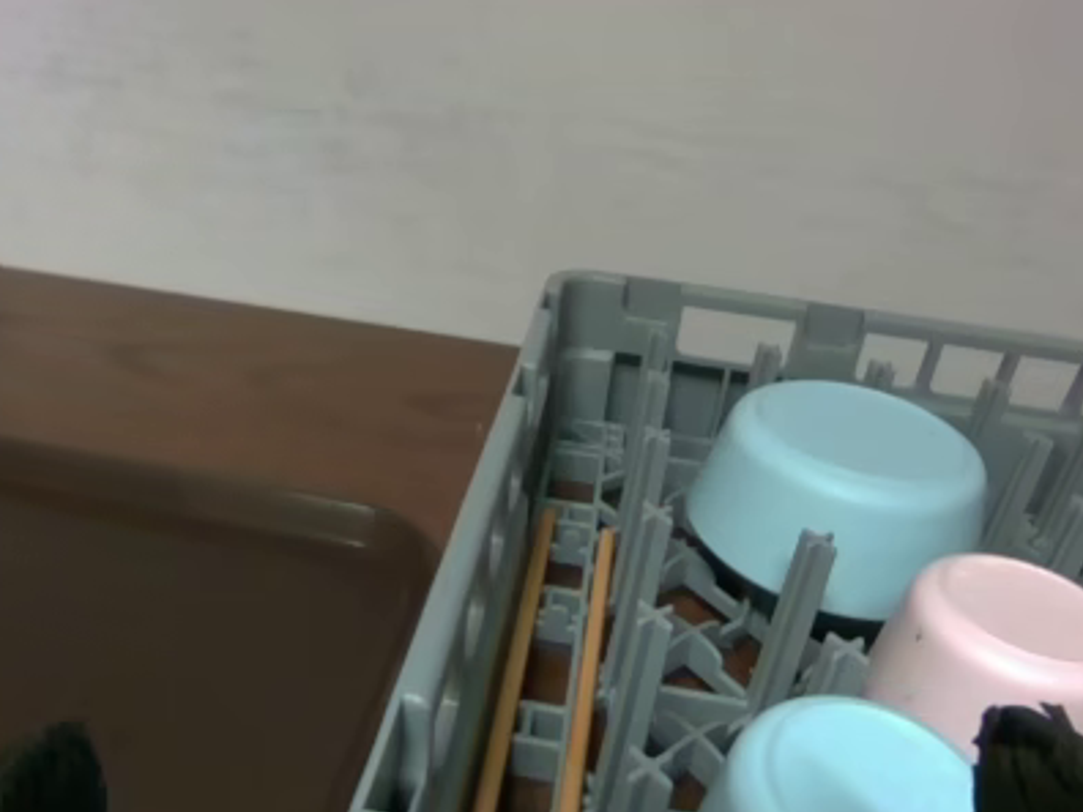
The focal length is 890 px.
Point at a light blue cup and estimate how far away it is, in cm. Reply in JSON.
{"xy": [840, 460], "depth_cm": 32.3}
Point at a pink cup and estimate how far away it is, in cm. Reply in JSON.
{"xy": [999, 638], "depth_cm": 22.3}
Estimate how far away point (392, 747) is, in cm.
18.6
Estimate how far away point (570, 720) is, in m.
0.305
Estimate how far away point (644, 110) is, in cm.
54.0
